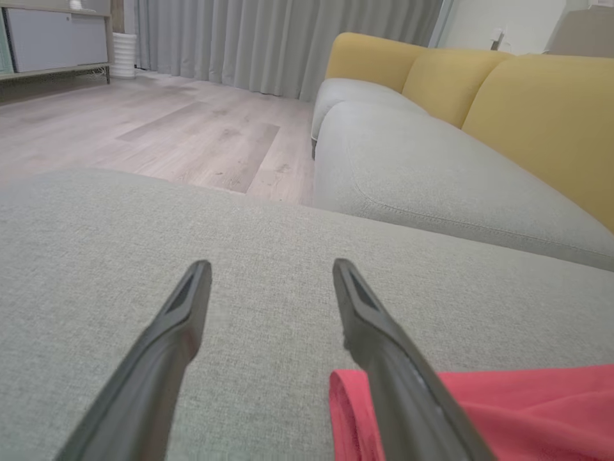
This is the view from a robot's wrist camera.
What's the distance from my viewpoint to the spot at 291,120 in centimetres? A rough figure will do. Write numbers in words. two hundred fifty-three centimetres
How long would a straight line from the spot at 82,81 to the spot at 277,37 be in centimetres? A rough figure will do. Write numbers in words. one hundred eighty-nine centimetres
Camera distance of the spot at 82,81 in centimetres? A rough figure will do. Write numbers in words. two hundred thirty-three centimetres
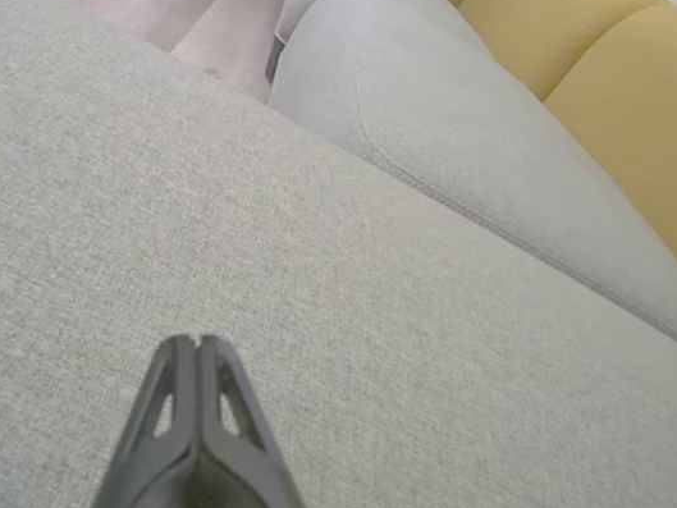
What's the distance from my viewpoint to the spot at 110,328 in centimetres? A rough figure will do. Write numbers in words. eighteen centimetres
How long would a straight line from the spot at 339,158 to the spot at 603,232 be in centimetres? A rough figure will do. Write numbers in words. forty-eight centimetres
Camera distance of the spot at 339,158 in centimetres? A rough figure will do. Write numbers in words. forty-two centimetres
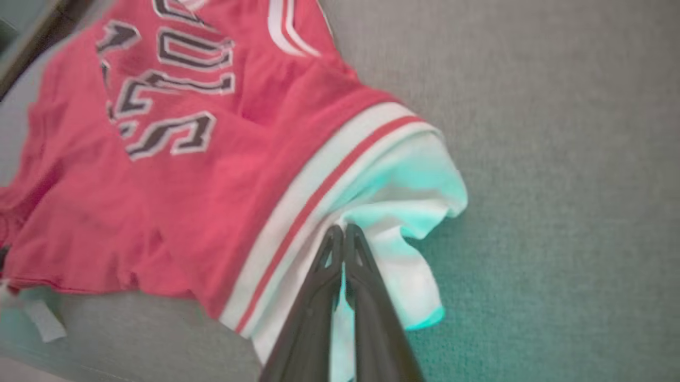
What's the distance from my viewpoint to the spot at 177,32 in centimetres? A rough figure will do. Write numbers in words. eighteen centimetres
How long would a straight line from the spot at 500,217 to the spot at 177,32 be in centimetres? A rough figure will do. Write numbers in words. twenty-three centimetres
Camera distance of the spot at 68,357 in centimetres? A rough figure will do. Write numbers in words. eighteen centimetres
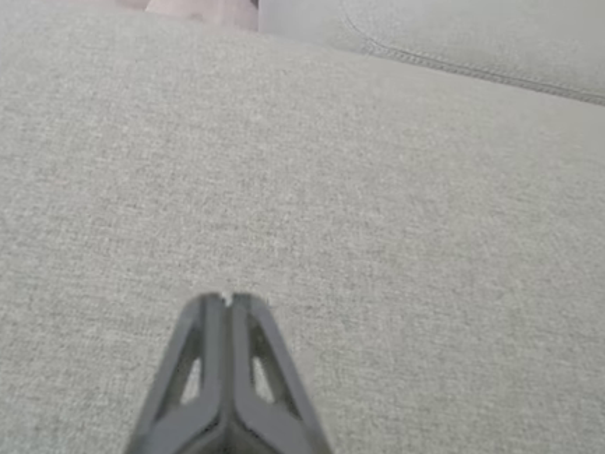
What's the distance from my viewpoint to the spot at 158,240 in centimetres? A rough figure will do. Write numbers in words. twenty-two centimetres
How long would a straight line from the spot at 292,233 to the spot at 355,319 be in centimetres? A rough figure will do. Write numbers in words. four centimetres
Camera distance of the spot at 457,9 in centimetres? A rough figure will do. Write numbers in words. seventy-one centimetres
